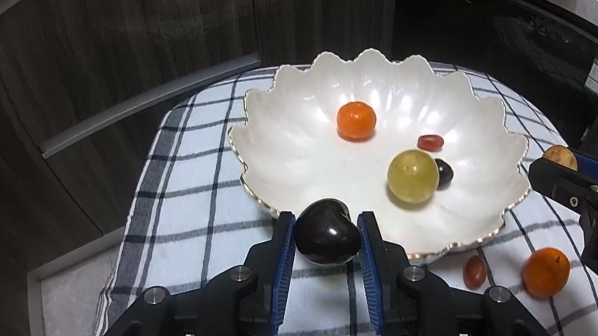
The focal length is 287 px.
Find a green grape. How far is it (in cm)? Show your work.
Pixel: (412, 175)
Edge pixels: (386, 177), (439, 177)
Apparent size = 439 - 386 = 53 px
True size ≈ 4.6 cm
Depth = focal length · true size / apparent size = 287 · 4.6 / 53 = 24.9 cm
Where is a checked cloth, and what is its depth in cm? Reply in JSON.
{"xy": [180, 204], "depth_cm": 25.7}
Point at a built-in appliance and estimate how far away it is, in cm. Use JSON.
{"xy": [507, 26], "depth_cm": 47.9}
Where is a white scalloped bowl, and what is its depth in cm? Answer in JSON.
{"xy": [283, 156], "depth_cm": 28.8}
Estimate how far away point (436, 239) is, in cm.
21.9
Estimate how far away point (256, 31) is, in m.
0.596
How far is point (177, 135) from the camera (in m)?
0.332
